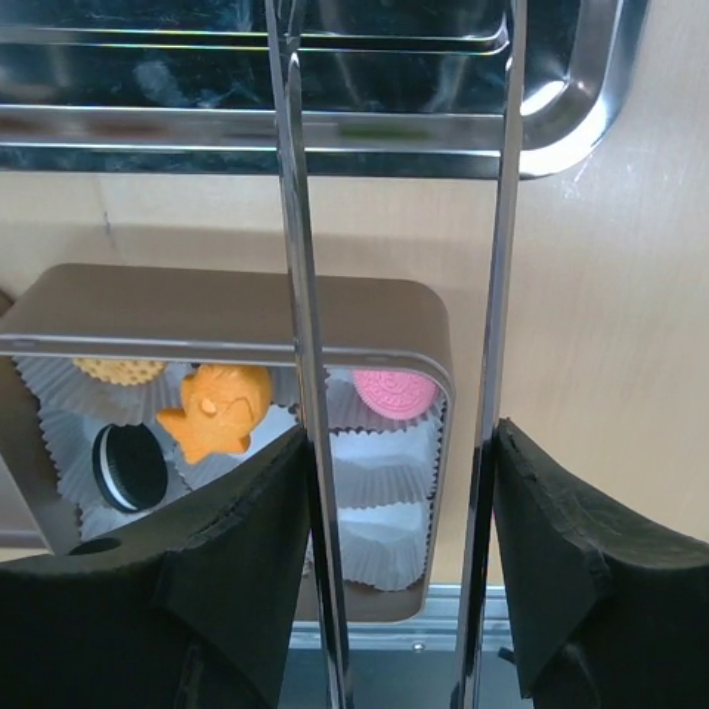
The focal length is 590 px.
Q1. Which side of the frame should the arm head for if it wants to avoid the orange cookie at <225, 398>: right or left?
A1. right

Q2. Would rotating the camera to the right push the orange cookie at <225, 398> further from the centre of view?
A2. yes

